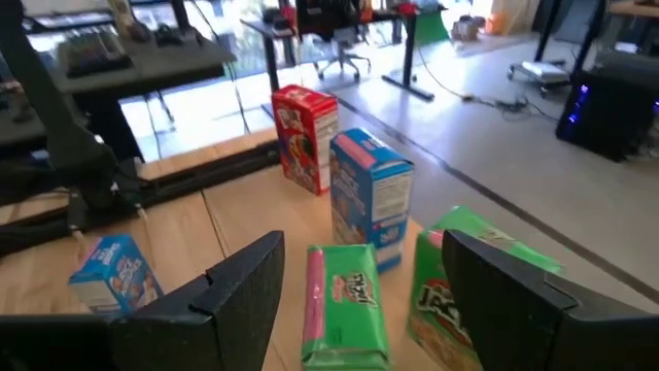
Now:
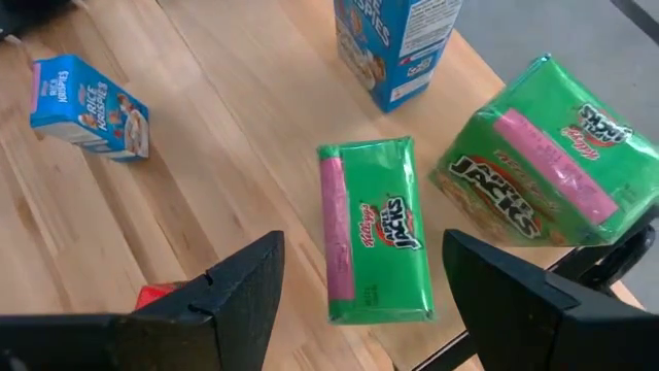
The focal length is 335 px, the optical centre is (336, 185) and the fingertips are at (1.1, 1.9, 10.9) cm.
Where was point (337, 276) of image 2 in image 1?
[311, 322]
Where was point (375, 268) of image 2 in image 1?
[341, 315]
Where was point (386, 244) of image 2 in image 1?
[351, 301]
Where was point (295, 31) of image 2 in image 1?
[303, 224]
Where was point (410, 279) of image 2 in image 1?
[368, 326]
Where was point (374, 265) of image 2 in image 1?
[340, 313]
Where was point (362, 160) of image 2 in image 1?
[338, 252]
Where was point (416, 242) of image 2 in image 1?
[373, 302]
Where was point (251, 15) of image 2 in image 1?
[273, 217]
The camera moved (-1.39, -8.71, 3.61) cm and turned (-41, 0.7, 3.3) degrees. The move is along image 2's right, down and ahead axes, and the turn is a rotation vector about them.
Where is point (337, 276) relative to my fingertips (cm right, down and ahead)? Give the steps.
Match in image 1: (311, 322)
Lens distortion: small
With the camera's turn undone = (311, 322) rotated by (41, -0.7, -3.3) degrees = (308, 73)
Disparity in y = 73 - 276 = -203 px
Pixels from centre = 73 - 185 = -112 px
Depth = (focal length * move down - pixels from centre * move ahead) / disparity = (335 * (-8.71) - (-112) * 3.61) / (-203) = (-2917.85 - (-404.32)) / (-203) = -2513.53 / (-203) = 12.4 cm
Right of the camera = (x - centre x) * depth / focal length = (337 - 336) * 12.4 / 335 = 0.0 cm
Down from the camera = (y - centre y) * depth / focal length = (276 - 185) * 12.4 / 335 = 3.4 cm
From the fingertips = (right, down, depth) - fingertips = (0.0, 3.4, 12.4) - (1.1, 1.9, 10.9) = (-1.1, 1.5, 1.5) cm
If I closed now, would that point be between the fingertips? no
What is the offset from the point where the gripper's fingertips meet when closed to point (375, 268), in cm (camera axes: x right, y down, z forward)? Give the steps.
Match in image 1: (341, 315)
Lens distortion: small
With the camera's turn undone = (341, 315) rotated by (41, -0.7, -3.3) degrees = (337, 64)
Disparity in y = 64 - 268 = -204 px
Pixels from centre = 64 - 185 = -121 px
Depth = (focal length * move down - pixels from centre * move ahead) / disparity = (335 * (-8.71) - (-121) * 3.61) / (-204) = (-2917.85 - (-436.81)) / (-204) = -2481.04 / (-204) = 12.2 cm
Right of the camera = (x - centre x) * depth / focal length = (375 - 336) * 12.2 / 335 = 1.4 cm
Down from the camera = (y - centre y) * depth / focal length = (268 - 185) * 12.2 / 335 = 3.0 cm
From the fingertips = (right, down, depth) - fingertips = (1.4, 3.0, 12.2) - (1.1, 1.9, 10.9) = (0.3, 1.1, 1.3) cm
If I closed now, would that point be between the fingertips? maybe
